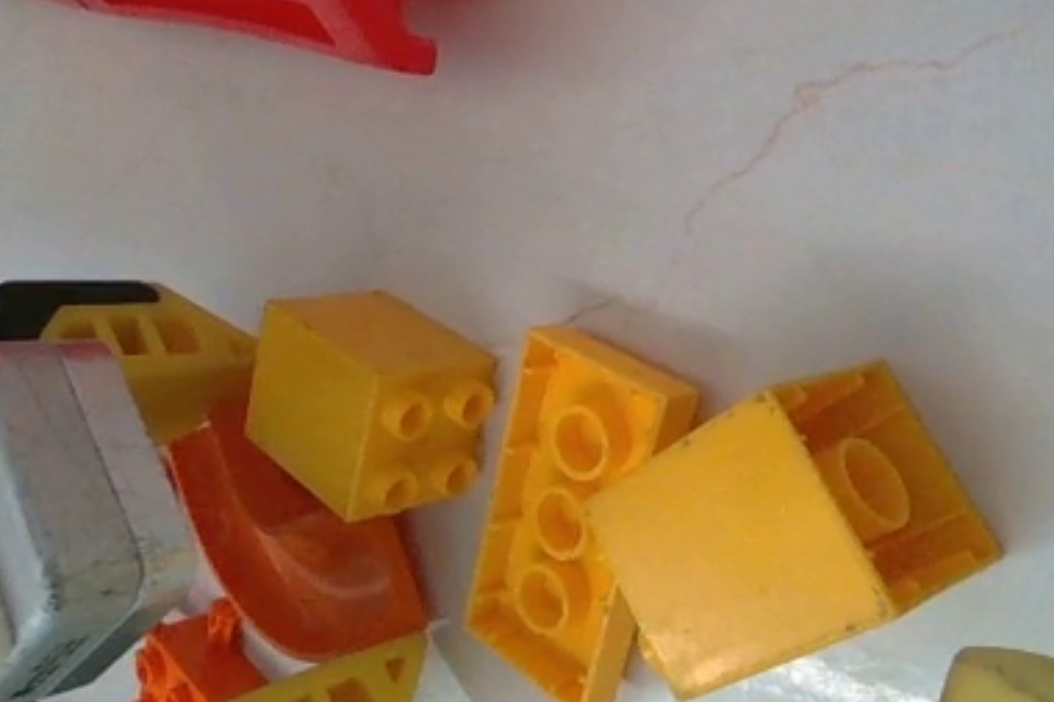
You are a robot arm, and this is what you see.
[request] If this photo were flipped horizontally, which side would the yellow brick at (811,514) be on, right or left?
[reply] left
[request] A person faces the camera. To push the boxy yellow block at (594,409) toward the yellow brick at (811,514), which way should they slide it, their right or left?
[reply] left
